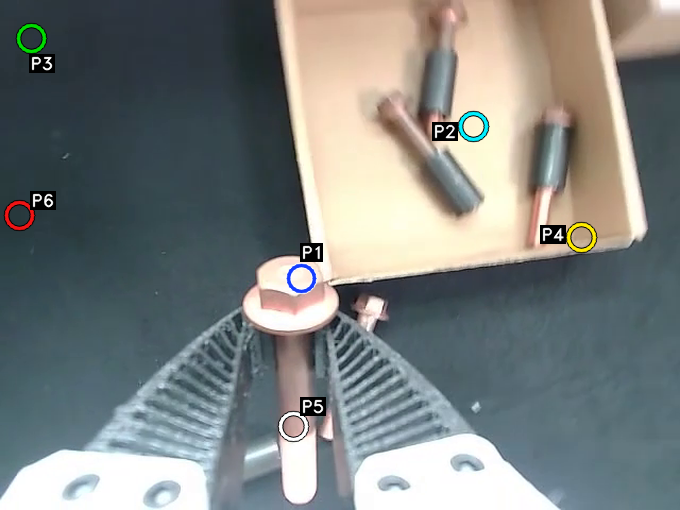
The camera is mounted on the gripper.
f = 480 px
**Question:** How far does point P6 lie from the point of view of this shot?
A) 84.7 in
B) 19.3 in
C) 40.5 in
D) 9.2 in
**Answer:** D

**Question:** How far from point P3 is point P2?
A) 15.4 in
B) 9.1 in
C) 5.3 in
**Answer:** B

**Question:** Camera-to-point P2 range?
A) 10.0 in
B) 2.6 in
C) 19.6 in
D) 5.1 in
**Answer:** A

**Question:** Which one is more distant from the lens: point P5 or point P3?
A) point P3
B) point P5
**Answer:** A

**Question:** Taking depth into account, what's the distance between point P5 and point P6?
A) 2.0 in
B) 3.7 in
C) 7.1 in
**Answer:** C

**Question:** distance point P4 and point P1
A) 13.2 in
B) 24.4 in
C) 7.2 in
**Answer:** C

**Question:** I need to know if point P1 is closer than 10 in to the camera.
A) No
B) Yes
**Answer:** B

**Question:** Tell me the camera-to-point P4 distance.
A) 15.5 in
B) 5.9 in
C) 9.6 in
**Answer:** C

